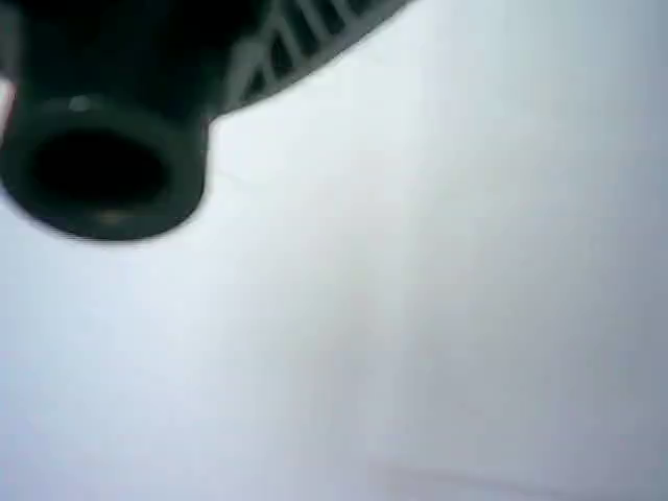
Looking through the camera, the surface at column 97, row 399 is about 0.227 meters away.
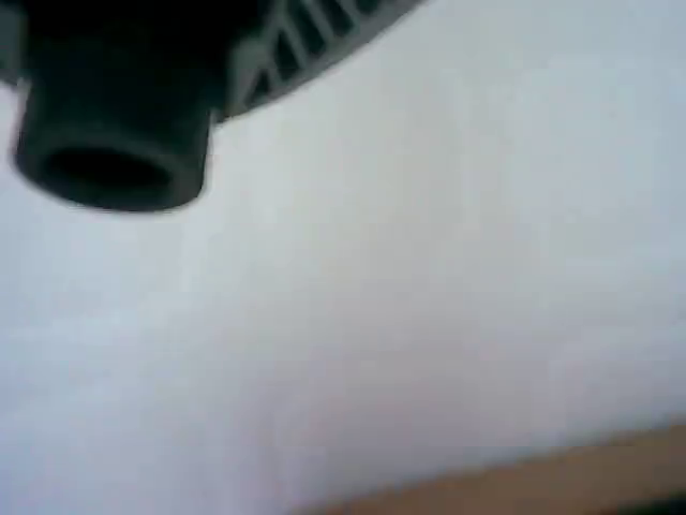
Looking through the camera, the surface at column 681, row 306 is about 0.234 meters away.
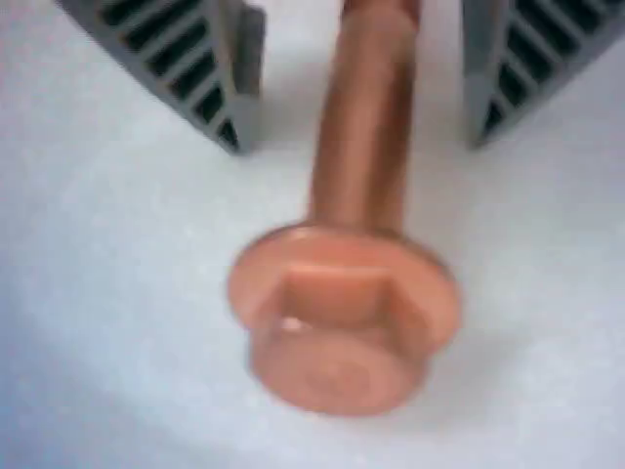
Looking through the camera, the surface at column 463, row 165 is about 0.109 meters away.
